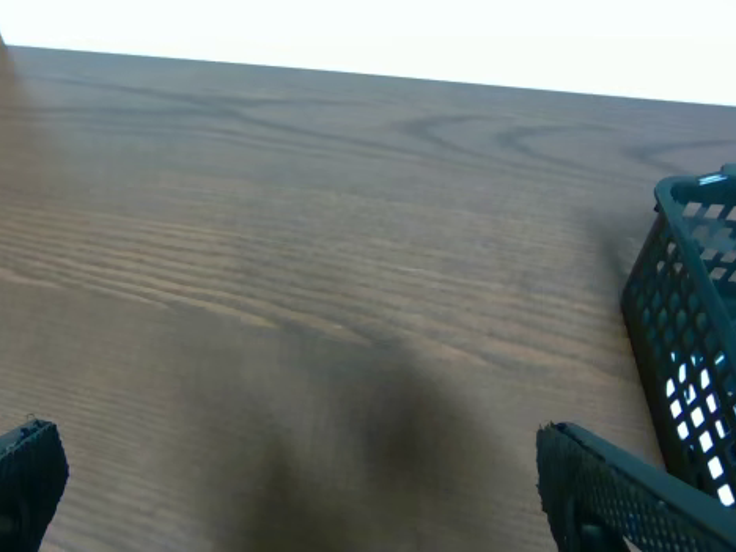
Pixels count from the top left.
What is the remaining forward travel for the fingers to reach the black basket near (708,293)?
A. 24.2cm B. 13.8cm C. 7.9cm D. 4.5cm
-> B
Am I to the right of the black basket near (708,293), meaning I should slide left?
A. Yes B. No
-> B
